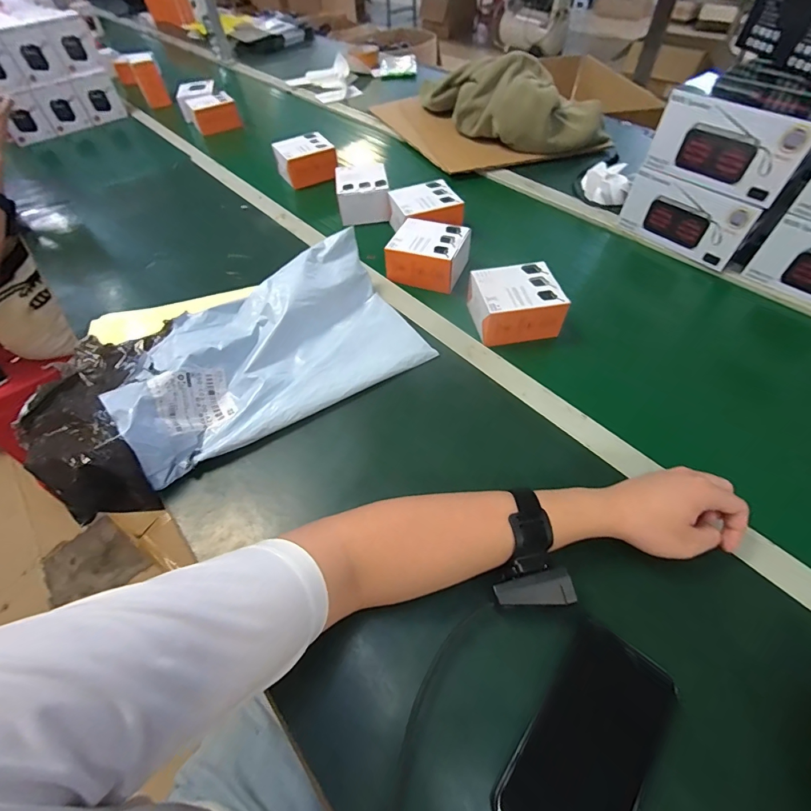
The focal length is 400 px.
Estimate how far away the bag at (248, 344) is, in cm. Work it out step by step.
Opposite edges: (119, 436), (379, 295)
Actual span ≈ 39.4 cm
Span in pixels = sqrt((379 - 119)^2 + (436 - 295)^2) = 296 px
Depth = focal length * actual span / span in pixels = 400 * 39.4 / 296 = 53.2 cm
